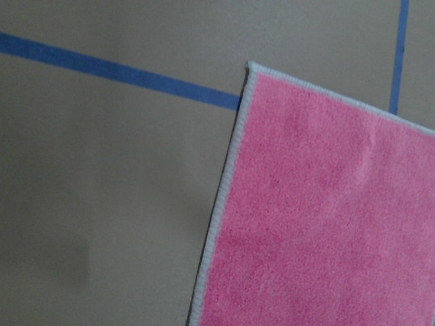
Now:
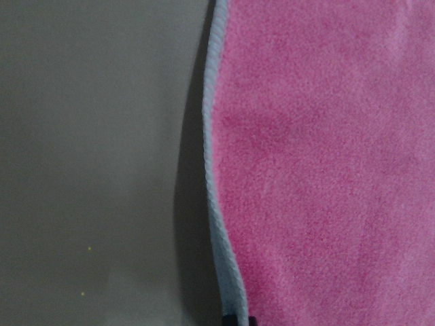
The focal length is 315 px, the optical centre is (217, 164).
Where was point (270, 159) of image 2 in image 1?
[265, 266]
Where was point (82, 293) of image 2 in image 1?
out of view
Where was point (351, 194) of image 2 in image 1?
[327, 287]
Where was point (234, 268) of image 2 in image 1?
out of view
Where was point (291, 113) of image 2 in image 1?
[282, 233]
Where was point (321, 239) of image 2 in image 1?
[304, 323]
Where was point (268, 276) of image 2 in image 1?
out of view
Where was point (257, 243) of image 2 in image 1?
out of view
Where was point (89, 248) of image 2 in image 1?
out of view
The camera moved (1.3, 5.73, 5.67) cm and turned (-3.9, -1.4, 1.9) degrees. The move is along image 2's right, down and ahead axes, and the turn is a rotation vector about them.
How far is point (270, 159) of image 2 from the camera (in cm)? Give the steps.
Match in image 1: (265, 266)
Lens distortion: small
Without the rotation = (265, 266) rotated by (3.9, 1.4, -1.9) degrees = (275, 241)
Disparity in y = 241 - 159 = 82 px
Pixels from centre = 241 - 164 = 77 px
Depth = (focal length * move down - pixels from centre * move ahead) / disparity = (315 * 5.73 - 77 * 5.67) / 82 = (1804.95 - 436.59) / 82 = 1368.36 / 82 = 16.7 cm
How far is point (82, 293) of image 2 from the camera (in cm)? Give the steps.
Match in image 1: out of view, so can't triangulate
Depth ~ 14.0 cm
